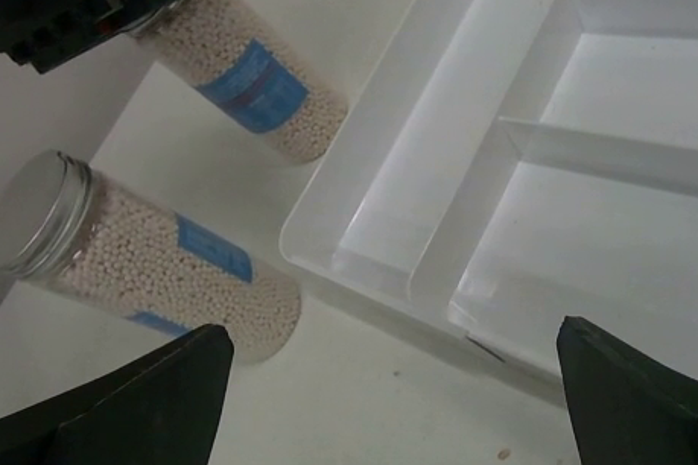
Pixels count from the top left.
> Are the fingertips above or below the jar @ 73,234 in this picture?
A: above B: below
B
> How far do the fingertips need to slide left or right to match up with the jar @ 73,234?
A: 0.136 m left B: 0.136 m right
A
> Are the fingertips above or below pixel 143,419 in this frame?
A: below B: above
B
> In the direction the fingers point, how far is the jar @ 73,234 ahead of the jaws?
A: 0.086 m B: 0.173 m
A
